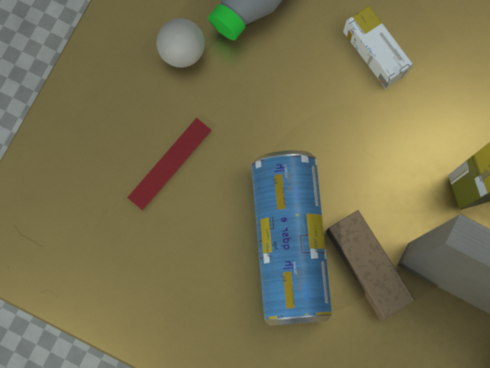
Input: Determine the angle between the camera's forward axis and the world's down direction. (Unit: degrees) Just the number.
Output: 10
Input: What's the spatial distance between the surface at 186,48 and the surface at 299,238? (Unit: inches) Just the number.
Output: 7.2
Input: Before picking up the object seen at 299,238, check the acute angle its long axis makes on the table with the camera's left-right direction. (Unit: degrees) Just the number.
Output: 85
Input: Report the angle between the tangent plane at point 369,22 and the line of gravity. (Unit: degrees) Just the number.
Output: 90
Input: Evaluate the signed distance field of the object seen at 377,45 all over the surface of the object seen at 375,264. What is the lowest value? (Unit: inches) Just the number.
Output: 4.4
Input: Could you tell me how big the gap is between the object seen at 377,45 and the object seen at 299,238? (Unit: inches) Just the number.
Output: 3.6
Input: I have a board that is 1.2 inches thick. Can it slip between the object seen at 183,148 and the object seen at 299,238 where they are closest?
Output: yes
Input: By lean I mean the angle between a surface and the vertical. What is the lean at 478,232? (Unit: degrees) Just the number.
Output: 90
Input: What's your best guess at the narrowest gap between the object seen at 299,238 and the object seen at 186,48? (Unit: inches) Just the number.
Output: 3.9
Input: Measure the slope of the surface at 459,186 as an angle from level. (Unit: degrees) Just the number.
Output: 90
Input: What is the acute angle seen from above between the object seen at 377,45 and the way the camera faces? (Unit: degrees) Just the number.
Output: 31
